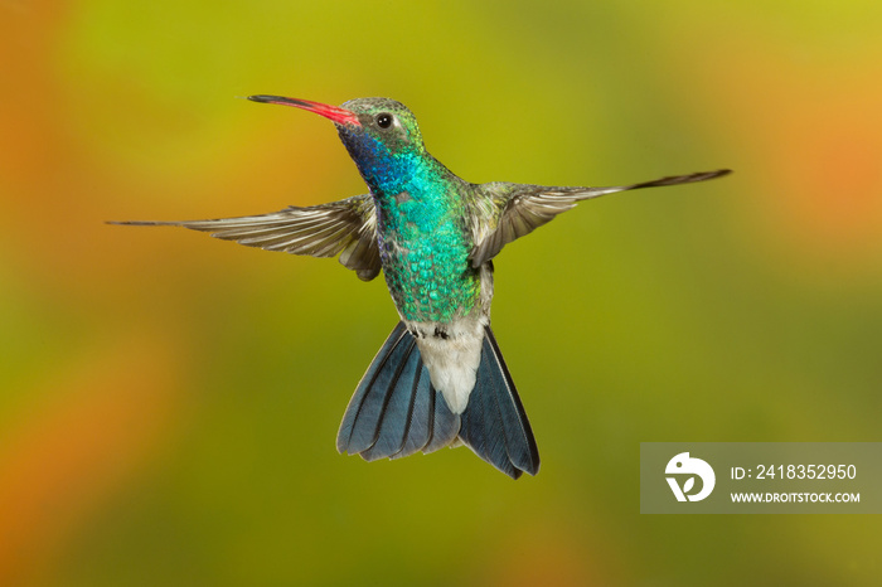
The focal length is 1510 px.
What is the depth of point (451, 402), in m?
0.291
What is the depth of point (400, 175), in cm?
25.8
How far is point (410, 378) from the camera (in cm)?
29.5
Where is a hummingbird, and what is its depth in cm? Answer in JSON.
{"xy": [421, 281], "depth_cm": 27.1}
